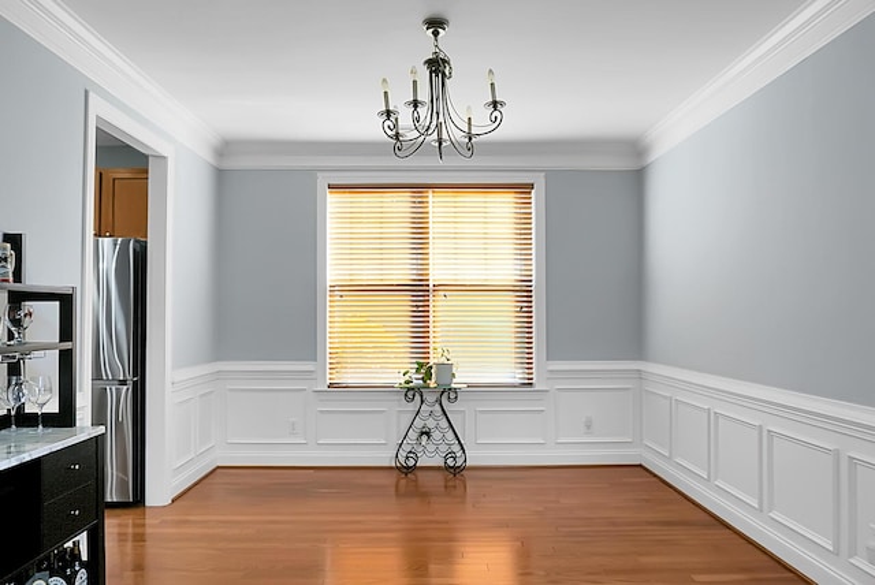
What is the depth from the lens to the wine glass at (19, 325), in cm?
313.1
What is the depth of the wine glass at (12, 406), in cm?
295.9
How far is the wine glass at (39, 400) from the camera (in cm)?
301.8
